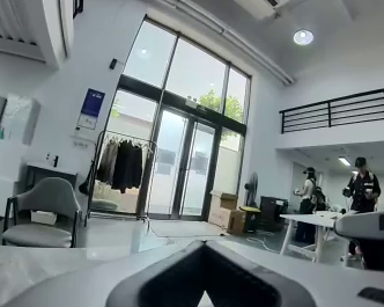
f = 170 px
Ranking pixel (249,226) and pixel (300,51) by distance from the camera, which comes out farther?
[A] pixel (300,51)
[B] pixel (249,226)
Answer: [A] pixel (300,51)
From the camera, how far is pixel (142,11)?
[A] 10.7 ft
[B] 3.8 ft
[C] 6.4 ft
Answer: [A] 10.7 ft
What distance is pixel (97,9) from the camera at?
[A] 9.1 ft
[B] 4.3 ft
Answer: [A] 9.1 ft
the depth at pixel (90,124)?
[A] 8.9 ft
[B] 12.6 ft
Answer: [A] 8.9 ft
